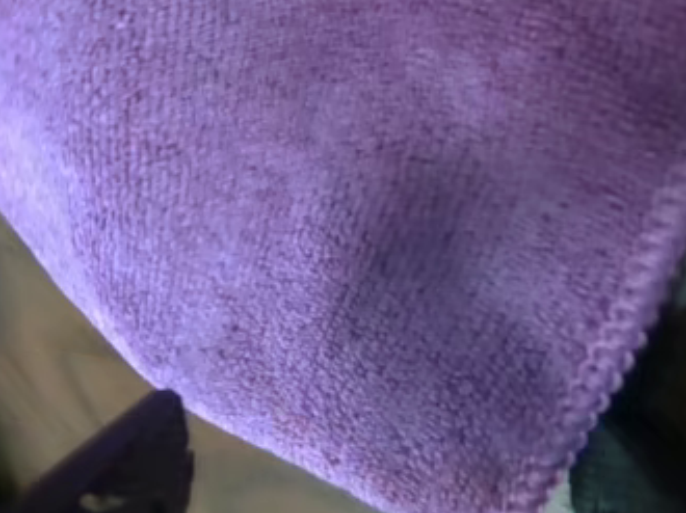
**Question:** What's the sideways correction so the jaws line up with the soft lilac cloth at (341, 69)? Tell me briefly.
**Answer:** About 4 millimeters to the left.

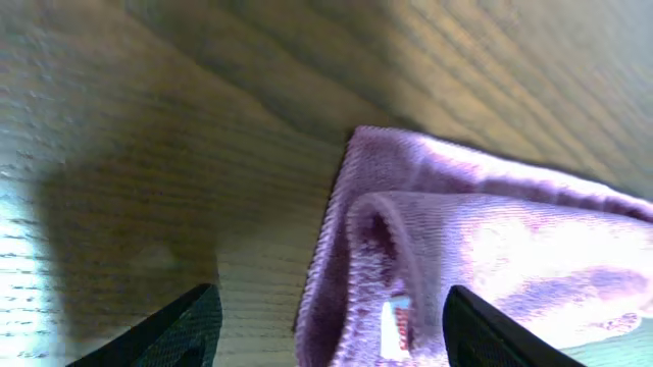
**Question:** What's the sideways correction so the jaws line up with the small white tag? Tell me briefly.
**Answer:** About 24 millimeters to the right.

